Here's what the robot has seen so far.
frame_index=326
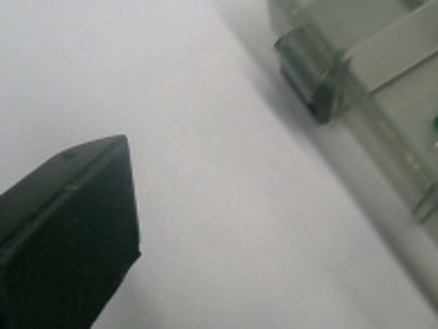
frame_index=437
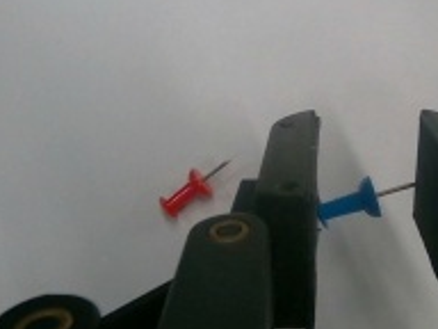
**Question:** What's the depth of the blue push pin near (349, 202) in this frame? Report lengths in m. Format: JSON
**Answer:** {"value_m": 0.098}

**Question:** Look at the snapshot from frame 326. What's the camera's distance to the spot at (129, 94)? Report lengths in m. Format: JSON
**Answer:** {"value_m": 0.197}

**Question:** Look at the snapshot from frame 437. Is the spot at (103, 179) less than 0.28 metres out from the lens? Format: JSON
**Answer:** {"value": true}

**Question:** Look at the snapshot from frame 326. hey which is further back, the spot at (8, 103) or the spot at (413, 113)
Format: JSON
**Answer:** {"value": "spot at (8, 103)"}

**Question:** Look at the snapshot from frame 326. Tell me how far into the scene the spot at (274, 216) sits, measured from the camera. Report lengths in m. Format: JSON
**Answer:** {"value_m": 0.173}

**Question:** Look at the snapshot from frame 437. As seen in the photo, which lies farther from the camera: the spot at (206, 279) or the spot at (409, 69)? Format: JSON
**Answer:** {"value": "spot at (409, 69)"}

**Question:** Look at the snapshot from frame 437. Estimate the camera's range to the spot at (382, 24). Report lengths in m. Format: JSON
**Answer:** {"value_m": 0.147}

